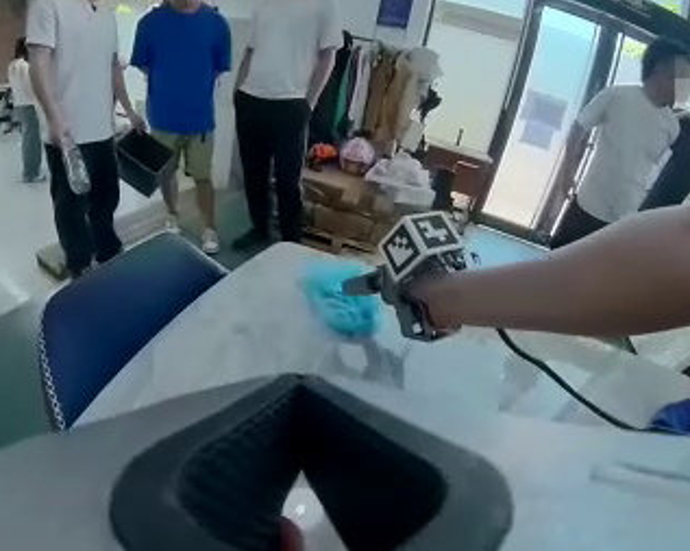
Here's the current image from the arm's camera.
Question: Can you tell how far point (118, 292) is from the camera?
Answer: 0.41 m

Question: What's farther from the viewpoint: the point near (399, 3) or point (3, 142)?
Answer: point (3, 142)

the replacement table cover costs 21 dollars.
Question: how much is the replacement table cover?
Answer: it costs 21 dollars.

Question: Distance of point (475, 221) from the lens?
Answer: 3.40 m

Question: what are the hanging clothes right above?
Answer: cardboard boxes and some helmets

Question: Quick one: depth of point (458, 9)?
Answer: 2.42 m

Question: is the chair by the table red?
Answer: no, it's dark blue

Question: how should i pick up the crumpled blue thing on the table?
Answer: pinch a raised fold from above and lift it gently, since it looks soft.

